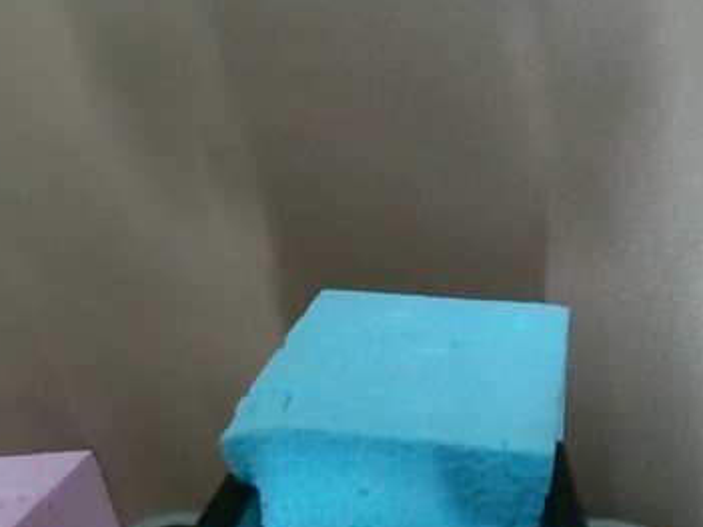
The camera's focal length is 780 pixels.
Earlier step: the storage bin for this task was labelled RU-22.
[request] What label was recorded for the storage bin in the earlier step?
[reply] The storage bin was labelled RU-22.
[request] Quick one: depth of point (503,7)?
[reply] 7.1 inches
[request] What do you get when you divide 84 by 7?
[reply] It's 12
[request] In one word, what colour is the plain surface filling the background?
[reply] Brown
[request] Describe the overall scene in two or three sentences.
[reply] A light blue block with slightly rough, chipped edges sits between dark gripper fingers at the bottom of the view. Part of a pink or light purple block shows in the lower left corner. Behind them is a plain brownish-grey surface with soft shadows.
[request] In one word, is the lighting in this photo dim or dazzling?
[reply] Dim
